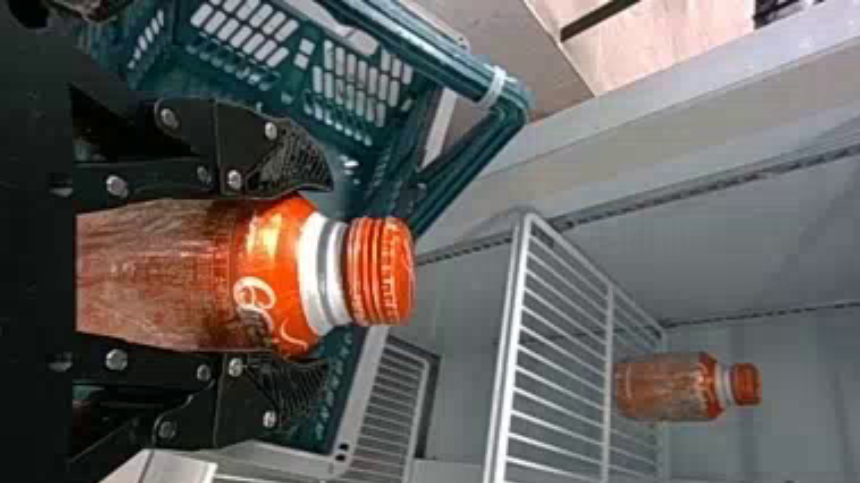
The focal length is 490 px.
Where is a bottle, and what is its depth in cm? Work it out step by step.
Pixel: (677, 386)
Edge pixels: (616, 386), (759, 386)
Apparent span = 759 − 616 = 143 px
Physical span ≈ 12.6 cm
Distance from the camera = focal length × physical span ÷ apparent span = 490 × 12.6 ÷ 143 = 43.2 cm
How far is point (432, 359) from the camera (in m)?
0.905
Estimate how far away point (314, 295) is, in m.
0.152
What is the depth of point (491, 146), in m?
0.233
